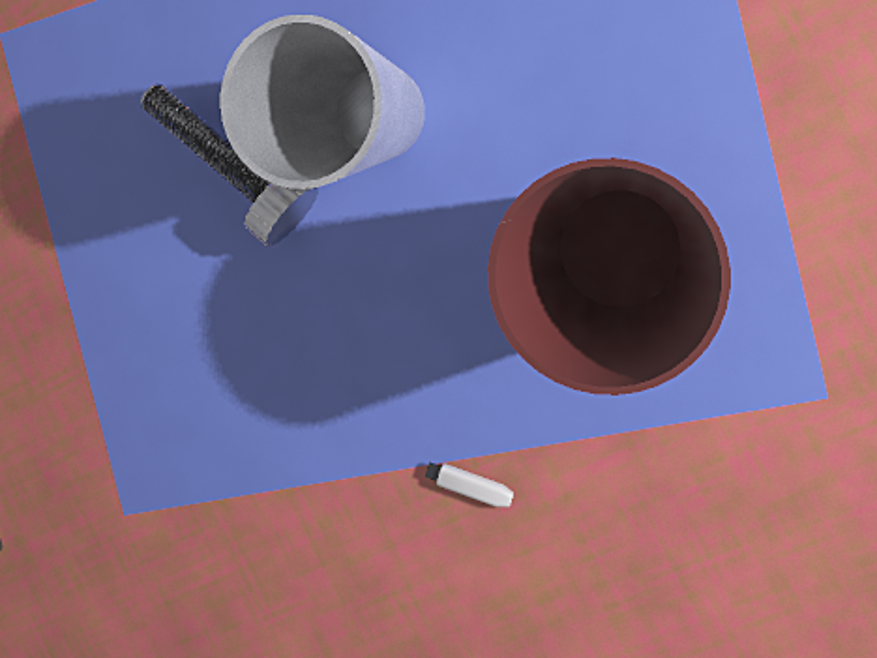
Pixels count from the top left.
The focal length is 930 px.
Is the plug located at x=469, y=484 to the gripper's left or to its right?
Right
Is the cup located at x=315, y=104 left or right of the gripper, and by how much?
Left by 6.4 cm
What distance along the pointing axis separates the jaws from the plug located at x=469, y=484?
About 28.2 cm
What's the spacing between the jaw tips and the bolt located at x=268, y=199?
About 36.5 cm
